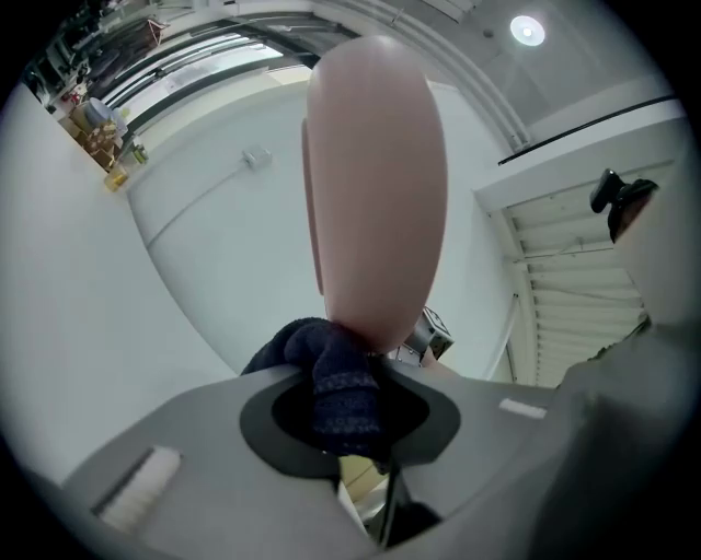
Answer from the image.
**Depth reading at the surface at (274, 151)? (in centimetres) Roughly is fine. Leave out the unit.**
54

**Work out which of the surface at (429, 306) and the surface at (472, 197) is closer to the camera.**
surface at (429, 306)

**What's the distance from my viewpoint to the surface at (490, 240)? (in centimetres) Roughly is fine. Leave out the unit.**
102

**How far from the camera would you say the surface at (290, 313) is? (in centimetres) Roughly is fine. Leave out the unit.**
53

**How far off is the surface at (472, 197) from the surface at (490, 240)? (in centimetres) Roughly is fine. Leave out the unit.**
36

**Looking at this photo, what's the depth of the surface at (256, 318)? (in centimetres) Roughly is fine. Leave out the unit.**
49

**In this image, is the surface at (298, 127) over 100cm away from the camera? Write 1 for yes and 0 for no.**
0

